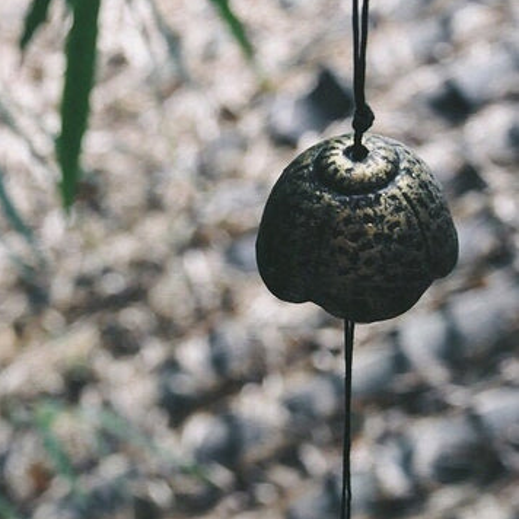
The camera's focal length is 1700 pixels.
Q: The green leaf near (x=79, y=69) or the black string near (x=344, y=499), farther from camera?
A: The green leaf.
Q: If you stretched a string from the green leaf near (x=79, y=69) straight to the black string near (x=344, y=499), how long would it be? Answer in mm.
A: About 215 millimetres.
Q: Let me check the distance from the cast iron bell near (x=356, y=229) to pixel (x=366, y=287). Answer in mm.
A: About 17 millimetres.
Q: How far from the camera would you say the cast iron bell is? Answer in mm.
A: About 478 millimetres.
